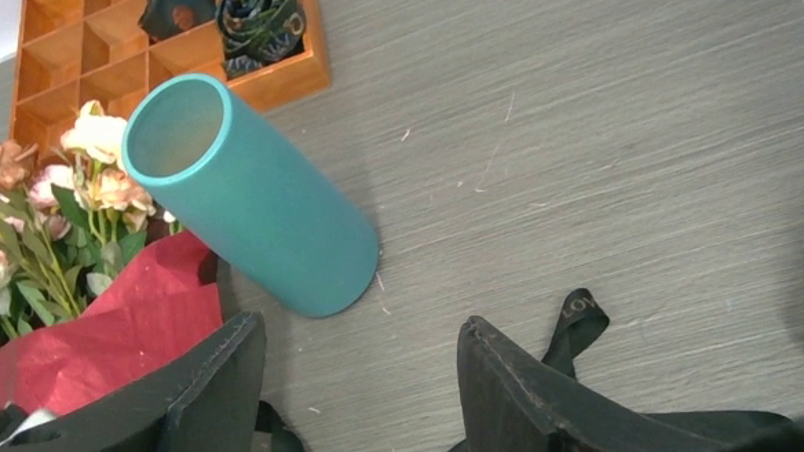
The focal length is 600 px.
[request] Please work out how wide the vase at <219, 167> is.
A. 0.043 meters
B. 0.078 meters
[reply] B.
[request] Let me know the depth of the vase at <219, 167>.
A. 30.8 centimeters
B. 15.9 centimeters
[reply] A.
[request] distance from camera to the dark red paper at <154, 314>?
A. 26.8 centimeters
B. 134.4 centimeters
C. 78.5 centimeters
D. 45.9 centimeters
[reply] D.
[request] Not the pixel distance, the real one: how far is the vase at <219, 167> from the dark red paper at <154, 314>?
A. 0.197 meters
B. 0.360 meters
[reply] A.
